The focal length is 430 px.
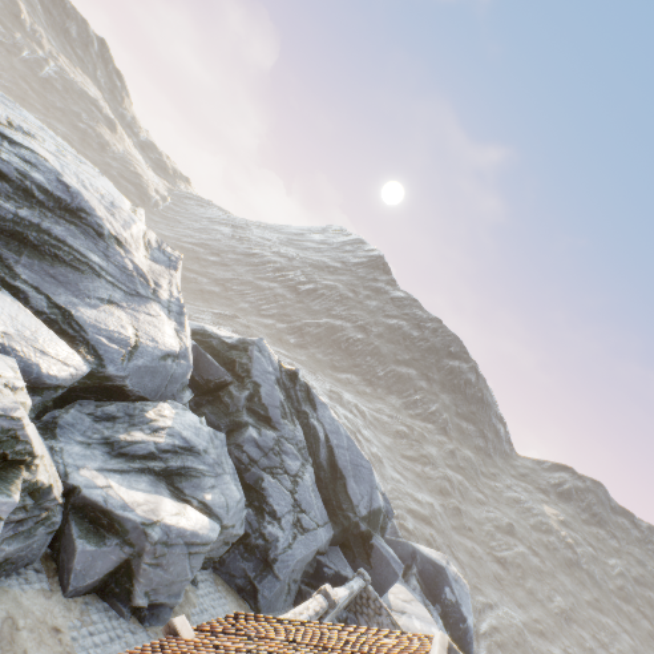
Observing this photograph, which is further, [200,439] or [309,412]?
[309,412]

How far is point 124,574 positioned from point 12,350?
20.5 feet

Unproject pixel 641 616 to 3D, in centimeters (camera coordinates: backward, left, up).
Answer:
(-7396, -5635, -5202)

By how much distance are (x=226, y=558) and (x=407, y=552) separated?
15593mm

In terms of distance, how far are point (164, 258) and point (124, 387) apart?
8.13 metres

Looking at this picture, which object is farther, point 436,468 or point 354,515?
point 436,468

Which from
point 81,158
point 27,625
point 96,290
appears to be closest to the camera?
point 27,625

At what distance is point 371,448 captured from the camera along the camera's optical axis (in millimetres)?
57682

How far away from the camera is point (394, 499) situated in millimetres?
49078

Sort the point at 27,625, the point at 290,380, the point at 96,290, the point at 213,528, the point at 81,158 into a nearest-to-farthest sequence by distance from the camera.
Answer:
the point at 27,625 → the point at 213,528 → the point at 96,290 → the point at 81,158 → the point at 290,380

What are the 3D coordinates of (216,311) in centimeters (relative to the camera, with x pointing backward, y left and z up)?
(-7782, 2019, 254)

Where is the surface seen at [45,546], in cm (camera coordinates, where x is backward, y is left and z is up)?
(-999, 665, -523)

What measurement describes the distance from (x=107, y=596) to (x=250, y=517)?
6705 millimetres

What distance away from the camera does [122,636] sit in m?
10.2

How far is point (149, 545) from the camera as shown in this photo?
10.8 metres

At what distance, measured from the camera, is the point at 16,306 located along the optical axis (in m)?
11.7

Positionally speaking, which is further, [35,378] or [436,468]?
[436,468]

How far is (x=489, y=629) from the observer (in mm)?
40887

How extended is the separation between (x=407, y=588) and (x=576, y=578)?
2524 inches

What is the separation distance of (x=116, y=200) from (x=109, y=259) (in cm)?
415

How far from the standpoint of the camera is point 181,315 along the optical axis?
18.4m

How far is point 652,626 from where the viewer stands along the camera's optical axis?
73332 mm

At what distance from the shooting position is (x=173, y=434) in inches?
576
